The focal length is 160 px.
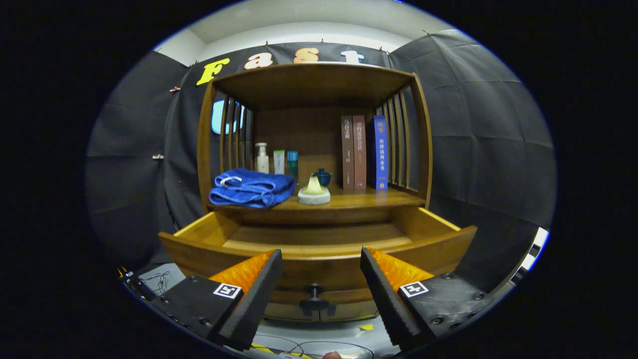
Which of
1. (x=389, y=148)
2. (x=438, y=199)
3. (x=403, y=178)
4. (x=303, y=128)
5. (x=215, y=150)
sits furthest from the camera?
(x=215, y=150)

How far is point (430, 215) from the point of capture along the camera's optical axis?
28.8 centimetres

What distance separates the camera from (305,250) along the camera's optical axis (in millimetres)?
344

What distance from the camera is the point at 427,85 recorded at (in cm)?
70.1

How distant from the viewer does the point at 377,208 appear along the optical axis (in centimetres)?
33.0

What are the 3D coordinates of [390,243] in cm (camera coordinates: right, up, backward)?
(16.3, -16.0, -35.4)

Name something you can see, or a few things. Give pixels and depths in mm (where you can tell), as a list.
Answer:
- folded blue towel (251, 189): 332 mm
- dark little teapot (322, 176)
- white pump bottle (261, 159): 539 mm
- countertop (364, 199): 383 mm
- wooden drawer (319, 239): 398 mm

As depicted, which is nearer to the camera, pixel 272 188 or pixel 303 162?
pixel 272 188

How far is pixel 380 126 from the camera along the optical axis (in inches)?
18.23

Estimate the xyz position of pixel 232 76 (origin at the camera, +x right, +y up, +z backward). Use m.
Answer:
(-0.234, 0.322, -0.272)

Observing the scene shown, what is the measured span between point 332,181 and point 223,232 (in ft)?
1.525

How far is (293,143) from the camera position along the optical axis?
64.0 centimetres

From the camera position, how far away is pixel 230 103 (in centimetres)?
42.6

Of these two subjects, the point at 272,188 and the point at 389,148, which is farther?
the point at 389,148

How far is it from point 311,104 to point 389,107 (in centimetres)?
30.7

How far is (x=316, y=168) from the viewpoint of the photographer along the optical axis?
0.660 meters

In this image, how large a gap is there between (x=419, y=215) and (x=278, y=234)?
1.200 feet

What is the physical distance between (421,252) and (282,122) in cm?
67.7
